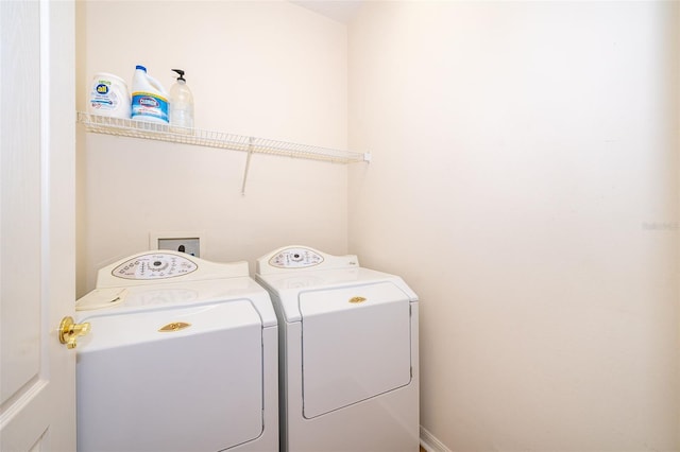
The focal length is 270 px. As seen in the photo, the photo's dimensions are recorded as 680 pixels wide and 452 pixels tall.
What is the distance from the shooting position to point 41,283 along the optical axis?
656 mm

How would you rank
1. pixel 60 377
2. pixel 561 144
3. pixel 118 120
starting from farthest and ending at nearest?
pixel 118 120, pixel 561 144, pixel 60 377

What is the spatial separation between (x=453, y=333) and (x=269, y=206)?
1440 mm

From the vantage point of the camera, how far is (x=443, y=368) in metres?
1.51

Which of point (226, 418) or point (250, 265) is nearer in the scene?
point (226, 418)

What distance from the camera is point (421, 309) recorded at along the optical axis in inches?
64.8

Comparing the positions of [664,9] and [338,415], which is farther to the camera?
[338,415]

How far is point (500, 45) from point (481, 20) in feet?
0.60

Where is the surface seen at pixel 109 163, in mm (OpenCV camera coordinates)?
(-1294, -350, 1511)

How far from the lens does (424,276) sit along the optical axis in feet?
5.29

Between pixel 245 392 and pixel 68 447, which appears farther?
pixel 245 392

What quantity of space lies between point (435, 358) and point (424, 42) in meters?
1.85

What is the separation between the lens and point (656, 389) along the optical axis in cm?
85

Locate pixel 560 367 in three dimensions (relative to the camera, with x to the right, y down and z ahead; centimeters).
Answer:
(87, 56, 106)

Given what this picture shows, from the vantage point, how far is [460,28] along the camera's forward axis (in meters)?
1.39

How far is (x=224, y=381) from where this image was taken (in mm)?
1006

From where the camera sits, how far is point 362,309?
50.8 inches

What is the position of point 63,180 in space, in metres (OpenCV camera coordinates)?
(-0.77, -0.13, 0.75)

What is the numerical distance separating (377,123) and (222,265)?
1.41m

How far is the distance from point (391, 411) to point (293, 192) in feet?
4.98

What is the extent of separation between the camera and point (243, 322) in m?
1.06

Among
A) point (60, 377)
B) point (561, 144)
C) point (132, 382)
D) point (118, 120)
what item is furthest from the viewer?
point (118, 120)

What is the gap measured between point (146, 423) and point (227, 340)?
0.34 meters
